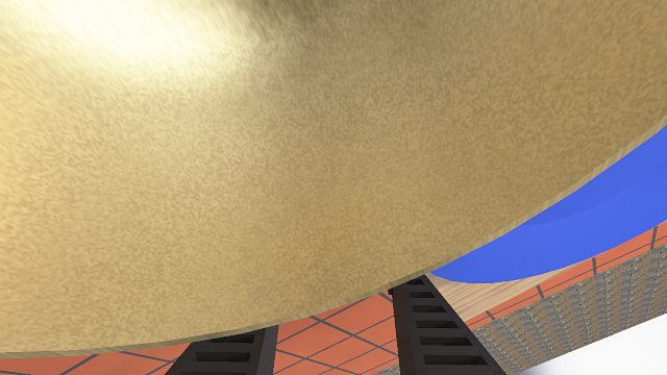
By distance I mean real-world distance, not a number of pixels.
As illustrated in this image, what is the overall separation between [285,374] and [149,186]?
0.866ft

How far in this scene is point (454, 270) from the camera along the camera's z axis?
0.211 m

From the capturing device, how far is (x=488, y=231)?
3.37 inches

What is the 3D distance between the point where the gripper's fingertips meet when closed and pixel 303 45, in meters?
0.090

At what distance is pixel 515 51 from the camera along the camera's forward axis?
85 millimetres

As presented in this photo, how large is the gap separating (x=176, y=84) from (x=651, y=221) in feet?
0.881

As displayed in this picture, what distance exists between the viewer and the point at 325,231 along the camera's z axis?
0.098 m

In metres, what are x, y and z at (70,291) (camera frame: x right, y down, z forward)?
(-0.058, 0.023, 0.083)

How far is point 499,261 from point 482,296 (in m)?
0.077

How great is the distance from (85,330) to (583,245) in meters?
0.256

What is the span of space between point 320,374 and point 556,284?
0.695ft

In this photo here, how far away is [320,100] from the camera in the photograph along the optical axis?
10.2cm

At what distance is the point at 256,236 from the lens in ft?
0.323

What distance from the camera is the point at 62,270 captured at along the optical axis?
0.084 m

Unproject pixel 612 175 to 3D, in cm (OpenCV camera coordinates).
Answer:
(14.6, -0.6, 19.8)

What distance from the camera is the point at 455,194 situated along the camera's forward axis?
0.091 metres

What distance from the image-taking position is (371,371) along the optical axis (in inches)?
14.14

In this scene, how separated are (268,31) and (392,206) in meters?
0.056

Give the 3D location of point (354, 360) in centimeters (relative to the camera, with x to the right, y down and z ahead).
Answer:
(1.8, 15.0, 32.7)
